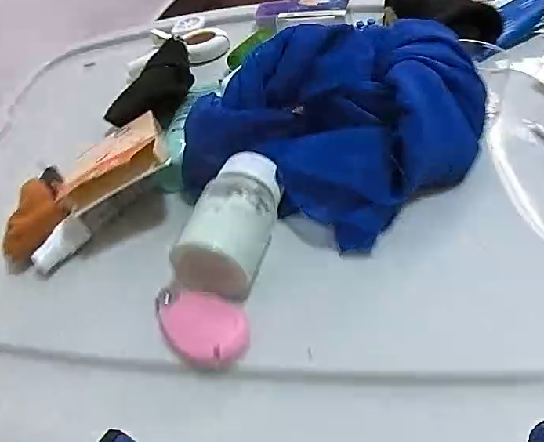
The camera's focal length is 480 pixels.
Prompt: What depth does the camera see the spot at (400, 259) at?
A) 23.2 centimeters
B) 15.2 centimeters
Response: A) 23.2 centimeters

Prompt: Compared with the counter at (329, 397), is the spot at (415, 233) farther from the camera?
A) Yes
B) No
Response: A) Yes

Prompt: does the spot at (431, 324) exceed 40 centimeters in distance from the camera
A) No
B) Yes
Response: A) No

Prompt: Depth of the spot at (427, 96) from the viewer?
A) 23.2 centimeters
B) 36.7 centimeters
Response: A) 23.2 centimeters

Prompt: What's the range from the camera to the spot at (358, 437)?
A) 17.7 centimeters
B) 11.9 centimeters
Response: A) 17.7 centimeters

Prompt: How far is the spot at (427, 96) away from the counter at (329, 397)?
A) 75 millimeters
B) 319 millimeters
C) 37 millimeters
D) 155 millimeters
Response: D) 155 millimeters

